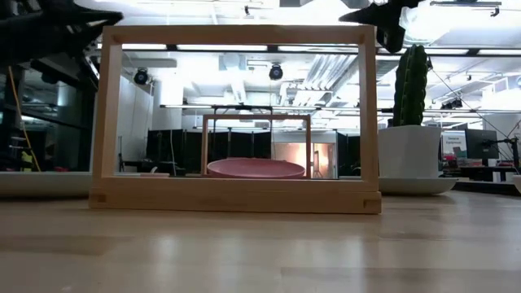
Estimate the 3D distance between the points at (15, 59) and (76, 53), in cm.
8.2
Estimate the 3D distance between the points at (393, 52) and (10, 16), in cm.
58.6
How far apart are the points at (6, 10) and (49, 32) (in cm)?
8.9
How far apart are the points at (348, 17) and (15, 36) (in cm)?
46.1
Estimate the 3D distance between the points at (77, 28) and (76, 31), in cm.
0.6
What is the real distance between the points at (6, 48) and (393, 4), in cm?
55.0
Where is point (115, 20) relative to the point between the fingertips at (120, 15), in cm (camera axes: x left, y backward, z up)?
0.6, 0.4, -1.0
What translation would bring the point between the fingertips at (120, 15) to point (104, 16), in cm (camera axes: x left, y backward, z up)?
1.6, 1.2, -0.8
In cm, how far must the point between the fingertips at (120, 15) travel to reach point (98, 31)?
3.9
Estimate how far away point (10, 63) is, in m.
0.382
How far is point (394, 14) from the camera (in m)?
0.405
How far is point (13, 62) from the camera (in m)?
0.382
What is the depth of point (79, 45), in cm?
37.1
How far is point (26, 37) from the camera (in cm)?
35.6
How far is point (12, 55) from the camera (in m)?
0.369
